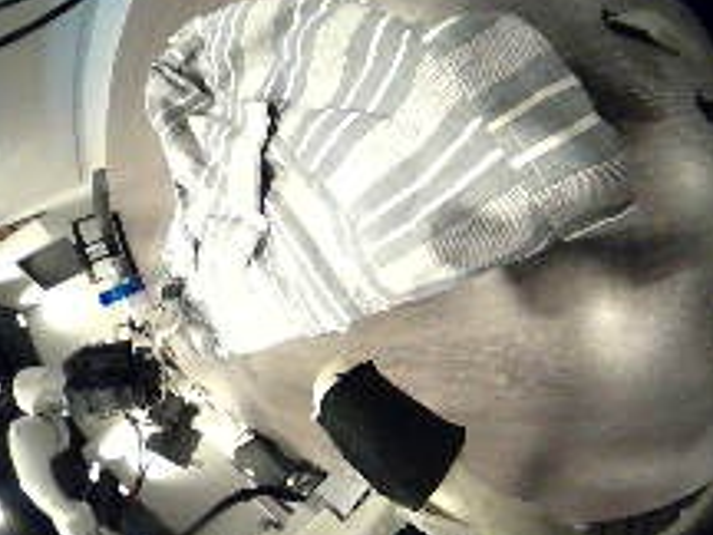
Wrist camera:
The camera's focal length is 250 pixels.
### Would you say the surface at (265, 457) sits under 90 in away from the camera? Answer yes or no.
yes

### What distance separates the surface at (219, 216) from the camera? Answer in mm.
approx. 216 mm

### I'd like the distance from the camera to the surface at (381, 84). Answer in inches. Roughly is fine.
approx. 4 in

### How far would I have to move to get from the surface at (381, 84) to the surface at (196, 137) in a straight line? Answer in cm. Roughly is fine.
approx. 17 cm

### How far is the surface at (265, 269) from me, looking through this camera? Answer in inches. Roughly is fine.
approx. 9 in

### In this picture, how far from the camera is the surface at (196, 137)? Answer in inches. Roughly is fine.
approx. 7 in

